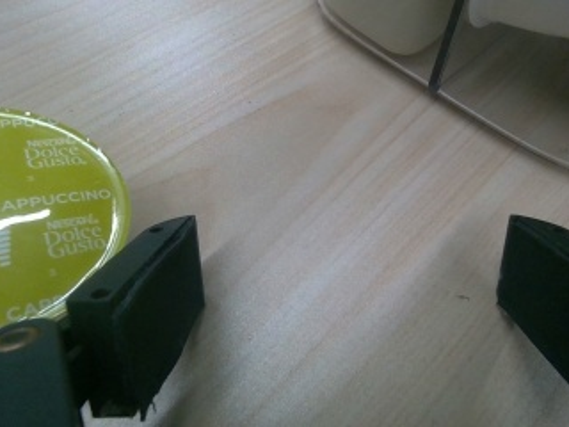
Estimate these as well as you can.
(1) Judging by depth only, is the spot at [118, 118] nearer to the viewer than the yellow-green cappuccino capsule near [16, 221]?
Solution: Nope
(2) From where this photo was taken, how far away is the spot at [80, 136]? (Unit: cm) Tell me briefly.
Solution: Measured from the camera, the spot at [80, 136] is 9.7 centimeters away.
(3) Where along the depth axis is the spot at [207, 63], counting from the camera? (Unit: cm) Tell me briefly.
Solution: Looking through the camera, the spot at [207, 63] is about 15.0 centimeters away.
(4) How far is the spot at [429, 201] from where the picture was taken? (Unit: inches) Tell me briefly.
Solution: The z-distance from the camera to the spot at [429, 201] is 4.6 inches.
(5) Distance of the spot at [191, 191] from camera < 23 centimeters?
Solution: Yep
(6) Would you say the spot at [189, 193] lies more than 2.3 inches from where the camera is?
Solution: Yep
